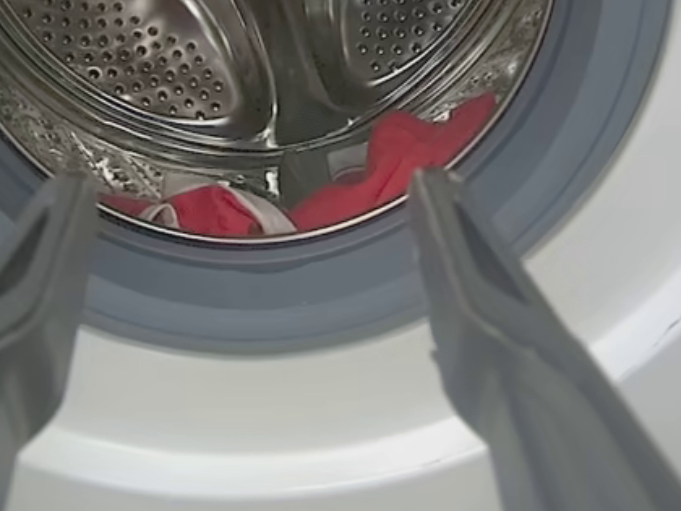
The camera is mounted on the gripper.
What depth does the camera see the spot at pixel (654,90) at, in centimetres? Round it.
36 centimetres

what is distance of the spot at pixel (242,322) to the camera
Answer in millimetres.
410 millimetres

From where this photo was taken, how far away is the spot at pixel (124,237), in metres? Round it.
0.44 metres

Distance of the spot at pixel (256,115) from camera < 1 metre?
yes

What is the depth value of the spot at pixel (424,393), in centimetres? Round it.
45 centimetres

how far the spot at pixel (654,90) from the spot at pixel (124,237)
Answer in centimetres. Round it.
28 centimetres

